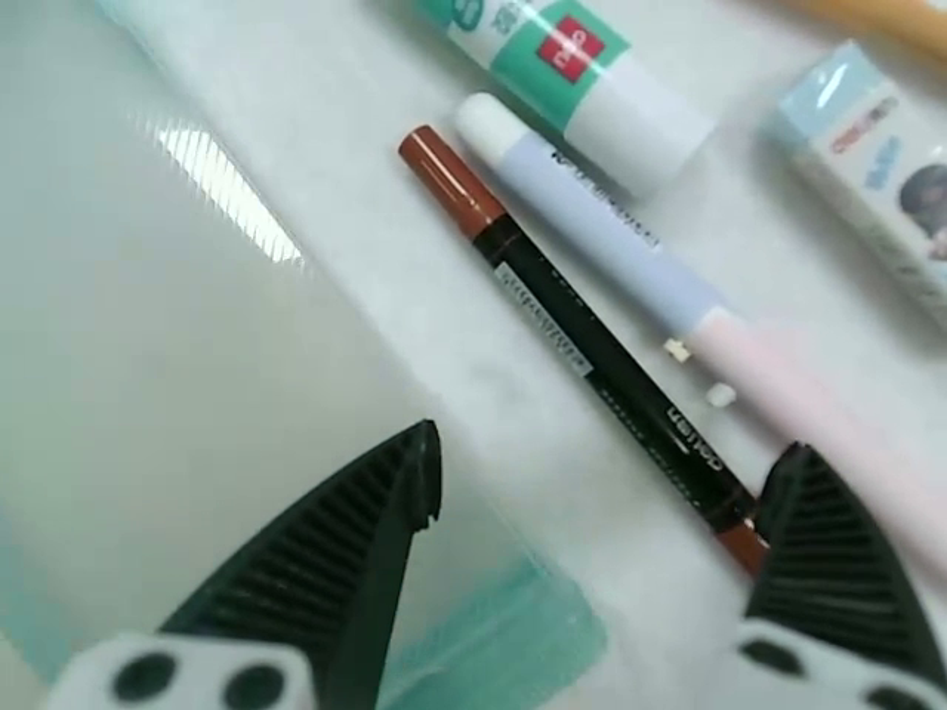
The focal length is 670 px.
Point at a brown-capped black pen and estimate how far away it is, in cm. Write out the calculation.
Location: (577, 340)
Opposite edges: (569, 365), (609, 331)
Size in the image = √((609 − 569)² + (365 − 331)²) = 52 px
Physical size ≈ 1.1 cm
Depth = focal length × physical size / size in the image = 670 × 1.1 / 52 = 14.2 cm
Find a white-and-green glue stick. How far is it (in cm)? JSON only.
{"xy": [570, 67], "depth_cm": 13.5}
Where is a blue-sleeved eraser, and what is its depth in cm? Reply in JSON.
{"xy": [873, 148], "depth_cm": 12.7}
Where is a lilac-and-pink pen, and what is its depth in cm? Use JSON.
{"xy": [622, 238], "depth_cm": 13.8}
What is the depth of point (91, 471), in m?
0.179
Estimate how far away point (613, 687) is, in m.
0.156
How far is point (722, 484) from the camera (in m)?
0.136
